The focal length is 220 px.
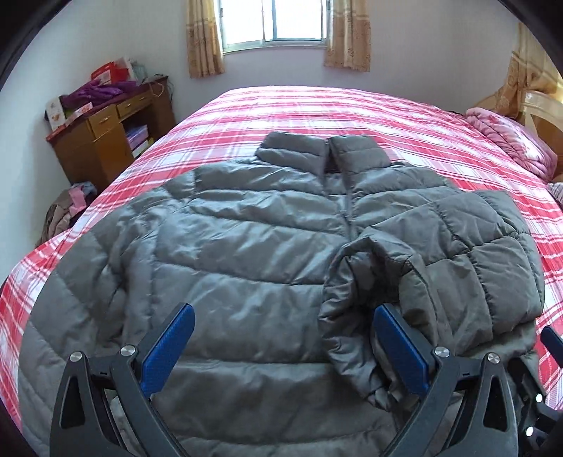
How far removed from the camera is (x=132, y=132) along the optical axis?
1279 mm

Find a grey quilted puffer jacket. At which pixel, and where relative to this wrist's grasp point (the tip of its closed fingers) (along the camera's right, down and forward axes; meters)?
[246, 239], offset (-0.032, -0.037, 0.053)

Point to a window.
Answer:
(274,21)

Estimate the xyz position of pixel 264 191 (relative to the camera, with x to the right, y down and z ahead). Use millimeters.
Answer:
(-22, -59, 246)

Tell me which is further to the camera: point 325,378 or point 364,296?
point 364,296

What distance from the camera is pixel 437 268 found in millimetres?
132

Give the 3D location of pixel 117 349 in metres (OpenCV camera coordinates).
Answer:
(-0.141, 0.091, 0.126)

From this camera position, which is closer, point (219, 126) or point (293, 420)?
point (293, 420)

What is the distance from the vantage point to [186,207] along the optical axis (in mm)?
213

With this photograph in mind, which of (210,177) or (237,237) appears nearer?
(237,237)

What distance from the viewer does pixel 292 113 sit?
0.555 metres

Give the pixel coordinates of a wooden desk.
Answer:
[108,137]

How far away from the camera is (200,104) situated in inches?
66.33

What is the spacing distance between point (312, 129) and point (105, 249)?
46.0cm

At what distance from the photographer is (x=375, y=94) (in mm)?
920

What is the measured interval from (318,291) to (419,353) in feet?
0.302

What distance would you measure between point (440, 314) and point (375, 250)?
5.9 cm

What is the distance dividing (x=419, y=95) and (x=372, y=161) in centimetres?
205.6

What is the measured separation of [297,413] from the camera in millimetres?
94

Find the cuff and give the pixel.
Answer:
(352, 316)

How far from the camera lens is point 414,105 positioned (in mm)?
798
